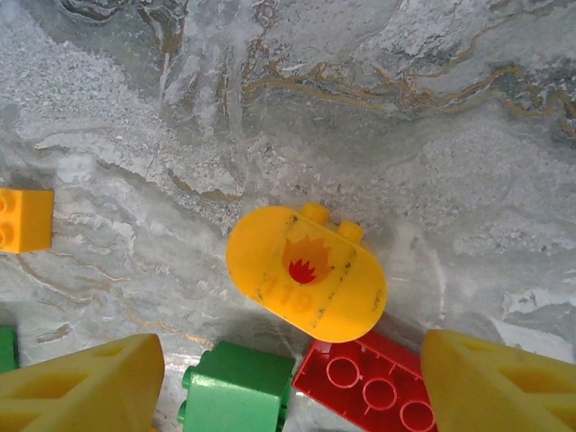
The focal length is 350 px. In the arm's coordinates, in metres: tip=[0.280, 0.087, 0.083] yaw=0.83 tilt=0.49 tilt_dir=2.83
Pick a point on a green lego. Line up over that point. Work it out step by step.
Green lego: pixel (238, 387)
Spot straight below the gripper: (313, 311)
Gap right in the image ≈ -0.031 m
Gap up in the image ≈ -0.031 m
Image right, in the arm's axes = (cos(yaw), sin(yaw)) = (cos(0.83), sin(0.83)) = (0.675, 0.738)
Image up, in the arm's axes = (-sin(yaw), cos(yaw)) = (-0.738, 0.675)
Move = gap right × image right + gap up × image up = -0.031 × (0.675, 0.738) + (-0.031) × (-0.738, 0.675) = (0.002, -0.044) m
Target = tip + move = (0.280, 0.087) + (0.002, -0.044) = (0.282, 0.043) m
Length of the move = √(0.002² + (-0.044)²) = 0.044 m
Already lined up (within 0.02 m)? 0.044 ≥ 0.02, so no
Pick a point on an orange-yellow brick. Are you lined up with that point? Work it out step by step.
Orange-yellow brick: pixel (24, 209)
Spot straight below the gripper: (313, 311)
Gap right in the image ≈ -0.146 m
Gap up in the image ≈ 0.041 m
Image right, in the arm's axes = (cos(yaw), sin(yaw)) = (cos(0.83), sin(0.83)) = (0.675, 0.738)
Image up, in the arm's axes = (-sin(yaw), cos(yaw)) = (-0.738, 0.675)
Move = gap right × image right + gap up × image up = -0.146 × (0.675, 0.738) + 0.041 × (-0.738, 0.675) = (-0.129, -0.080) m
Target = tip + move = (0.280, 0.087) + (-0.129, -0.080) = (0.151, 0.007) m
Length of the move = √((-0.129)² + (-0.080)²) = 0.152 m
Lined up (within 0.02 m)? 0.152 ≥ 0.02, so no
